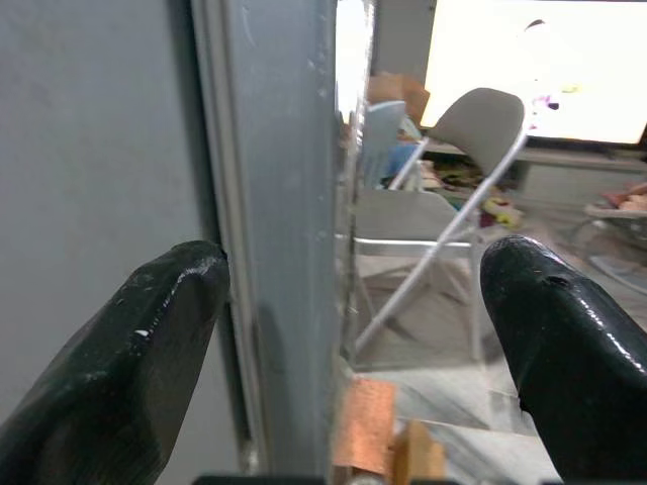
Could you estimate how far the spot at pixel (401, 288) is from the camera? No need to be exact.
40 inches
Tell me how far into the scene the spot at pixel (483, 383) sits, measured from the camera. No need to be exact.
43 inches
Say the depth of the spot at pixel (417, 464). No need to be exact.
34 inches
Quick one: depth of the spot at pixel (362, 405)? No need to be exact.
33 inches
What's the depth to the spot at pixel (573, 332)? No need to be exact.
3 inches
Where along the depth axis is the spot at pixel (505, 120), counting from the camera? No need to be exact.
38 inches
